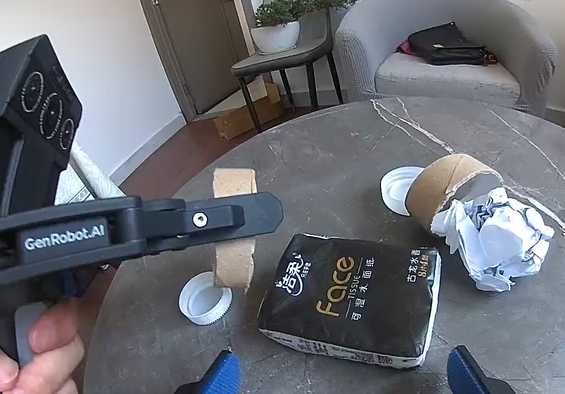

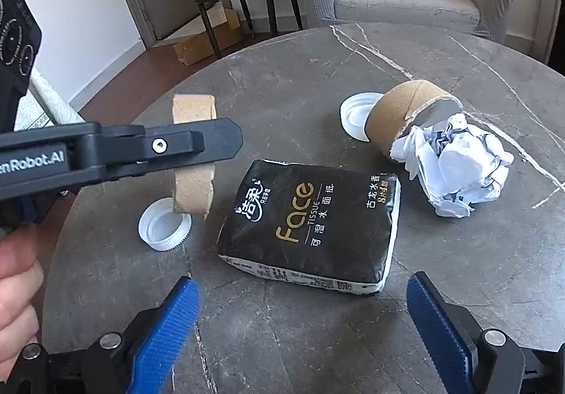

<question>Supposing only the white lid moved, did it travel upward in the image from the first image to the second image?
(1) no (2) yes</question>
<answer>(2)</answer>
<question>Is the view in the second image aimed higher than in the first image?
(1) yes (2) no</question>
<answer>(2)</answer>
